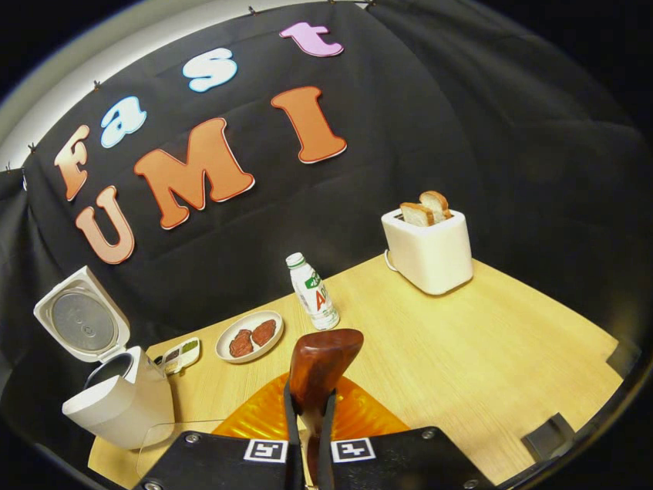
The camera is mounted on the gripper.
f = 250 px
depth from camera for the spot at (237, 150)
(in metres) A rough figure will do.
0.67
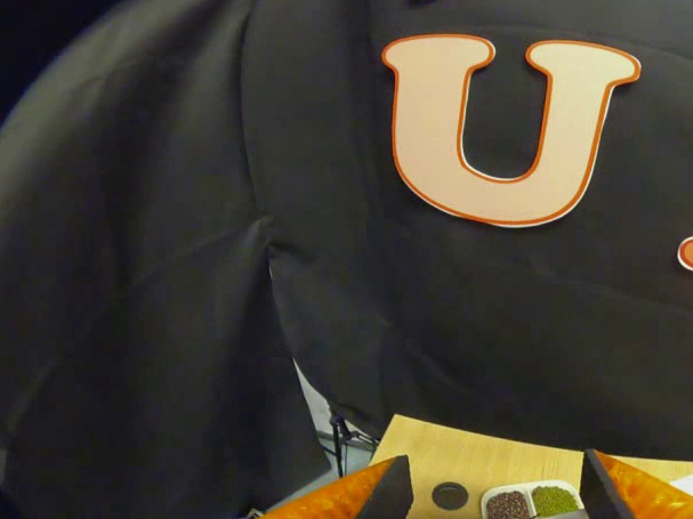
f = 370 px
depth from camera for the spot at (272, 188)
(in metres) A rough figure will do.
0.66
